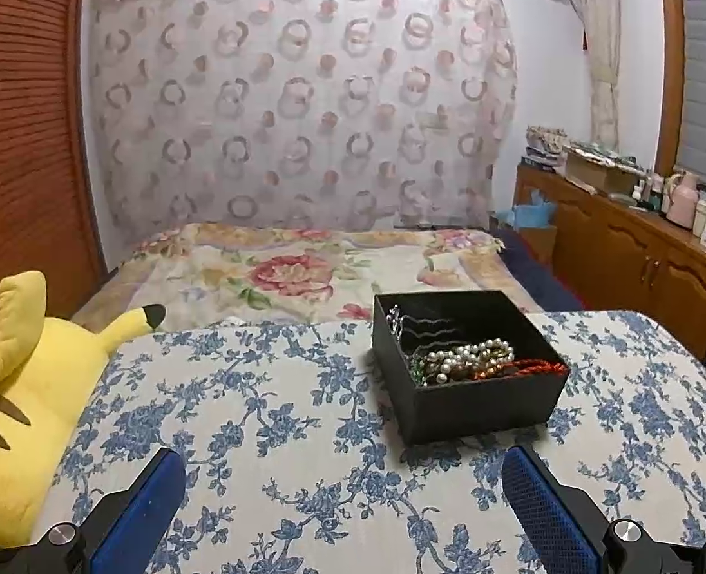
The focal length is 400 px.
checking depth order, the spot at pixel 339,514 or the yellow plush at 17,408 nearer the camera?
the spot at pixel 339,514

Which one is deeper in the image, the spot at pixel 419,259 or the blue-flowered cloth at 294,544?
the spot at pixel 419,259

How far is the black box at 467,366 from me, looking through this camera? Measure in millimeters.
about 296 millimeters

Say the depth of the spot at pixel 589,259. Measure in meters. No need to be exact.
about 1.61 meters

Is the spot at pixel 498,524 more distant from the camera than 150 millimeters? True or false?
true

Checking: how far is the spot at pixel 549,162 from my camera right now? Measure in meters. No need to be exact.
about 1.95 meters

